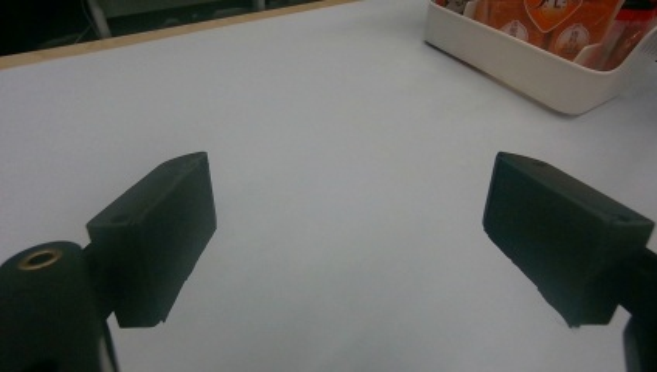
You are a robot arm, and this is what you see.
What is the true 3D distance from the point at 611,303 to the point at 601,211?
The vector from the point at 611,303 to the point at 601,211 has a length of 0.8 inches.
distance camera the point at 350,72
The point at 350,72 appears at a camera distance of 14.5 inches.
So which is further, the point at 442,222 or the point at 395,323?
Between the point at 442,222 and the point at 395,323, the object deeper in the scene is the point at 442,222.
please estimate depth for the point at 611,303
Judging by eye, the point at 611,303 is 2.7 inches from the camera.
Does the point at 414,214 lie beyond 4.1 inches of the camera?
yes
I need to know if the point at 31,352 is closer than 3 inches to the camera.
yes
